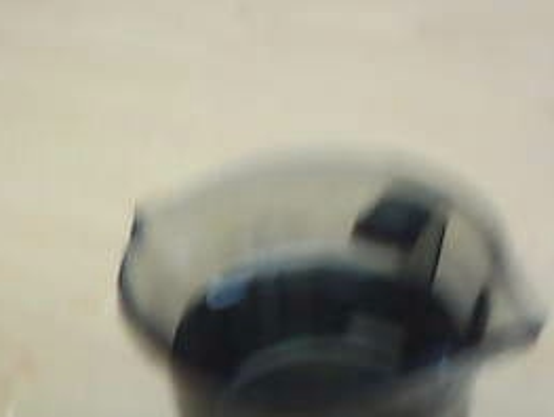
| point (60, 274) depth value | 243 millimeters |
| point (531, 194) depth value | 255 millimeters |
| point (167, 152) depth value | 284 millimeters |
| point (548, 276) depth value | 230 millimeters |
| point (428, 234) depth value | 175 millimeters |
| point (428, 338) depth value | 169 millimeters |
